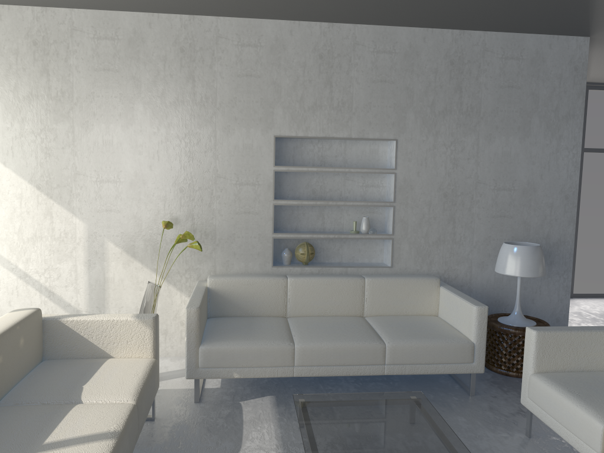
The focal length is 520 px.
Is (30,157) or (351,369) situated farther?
(30,157)

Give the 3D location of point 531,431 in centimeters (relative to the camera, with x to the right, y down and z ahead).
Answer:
(124, 111, 283)

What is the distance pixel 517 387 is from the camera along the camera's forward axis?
11.6 ft

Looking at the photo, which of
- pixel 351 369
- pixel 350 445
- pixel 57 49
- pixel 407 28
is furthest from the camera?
pixel 407 28

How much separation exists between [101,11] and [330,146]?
190 centimetres

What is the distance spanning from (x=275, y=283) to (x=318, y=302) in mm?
343

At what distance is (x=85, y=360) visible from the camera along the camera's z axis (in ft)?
9.15

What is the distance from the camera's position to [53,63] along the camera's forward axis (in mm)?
3647

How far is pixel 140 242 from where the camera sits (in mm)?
3839

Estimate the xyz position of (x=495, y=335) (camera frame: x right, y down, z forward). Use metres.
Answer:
(1.39, 0.79, 3.77)

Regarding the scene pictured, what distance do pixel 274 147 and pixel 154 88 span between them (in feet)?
3.10

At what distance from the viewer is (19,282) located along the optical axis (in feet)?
12.4

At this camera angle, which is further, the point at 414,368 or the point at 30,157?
the point at 30,157

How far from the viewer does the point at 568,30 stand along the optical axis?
388 centimetres

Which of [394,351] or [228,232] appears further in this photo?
[228,232]

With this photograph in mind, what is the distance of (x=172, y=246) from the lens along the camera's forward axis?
11.6ft

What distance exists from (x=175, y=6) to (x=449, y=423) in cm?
316

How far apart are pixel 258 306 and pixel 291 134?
4.20 ft

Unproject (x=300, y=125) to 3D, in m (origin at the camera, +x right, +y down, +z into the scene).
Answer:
(-0.01, -0.75, 3.88)

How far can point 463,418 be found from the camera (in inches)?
120

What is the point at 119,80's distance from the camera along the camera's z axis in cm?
371

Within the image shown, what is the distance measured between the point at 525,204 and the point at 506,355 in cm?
121

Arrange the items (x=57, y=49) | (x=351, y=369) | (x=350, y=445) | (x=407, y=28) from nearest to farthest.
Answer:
(x=350, y=445), (x=351, y=369), (x=57, y=49), (x=407, y=28)
